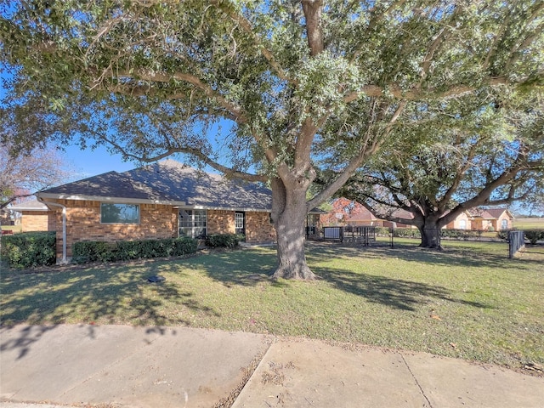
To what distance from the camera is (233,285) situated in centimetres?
741

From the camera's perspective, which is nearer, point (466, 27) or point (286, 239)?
point (466, 27)

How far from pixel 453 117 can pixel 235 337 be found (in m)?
7.45

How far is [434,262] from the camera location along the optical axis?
39.4 feet

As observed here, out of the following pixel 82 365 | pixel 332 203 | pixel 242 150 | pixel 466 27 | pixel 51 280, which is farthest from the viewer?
pixel 332 203

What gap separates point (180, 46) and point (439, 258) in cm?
1286

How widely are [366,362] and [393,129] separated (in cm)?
645

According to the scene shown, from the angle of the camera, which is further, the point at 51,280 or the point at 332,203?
the point at 332,203

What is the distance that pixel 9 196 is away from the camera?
22359mm

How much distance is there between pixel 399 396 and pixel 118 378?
9.75ft

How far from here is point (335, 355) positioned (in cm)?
379

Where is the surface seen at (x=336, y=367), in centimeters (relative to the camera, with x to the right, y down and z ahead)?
(75, 191, 350)

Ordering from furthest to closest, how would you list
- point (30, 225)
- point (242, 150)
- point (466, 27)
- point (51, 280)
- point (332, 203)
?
point (332, 203) → point (30, 225) → point (242, 150) → point (51, 280) → point (466, 27)

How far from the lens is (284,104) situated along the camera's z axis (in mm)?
8234

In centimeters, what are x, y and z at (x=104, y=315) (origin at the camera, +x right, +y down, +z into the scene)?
(-289, 192, 517)

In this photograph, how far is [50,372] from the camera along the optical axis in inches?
138

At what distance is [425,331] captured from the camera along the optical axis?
14.8 ft

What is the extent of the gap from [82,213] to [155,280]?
6308 mm

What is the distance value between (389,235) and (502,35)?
1194 inches

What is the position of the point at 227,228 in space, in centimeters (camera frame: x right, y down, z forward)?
(-264, 144, 1781)

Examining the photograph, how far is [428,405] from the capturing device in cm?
282

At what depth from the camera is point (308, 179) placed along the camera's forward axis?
812cm

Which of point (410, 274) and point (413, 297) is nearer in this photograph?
point (413, 297)
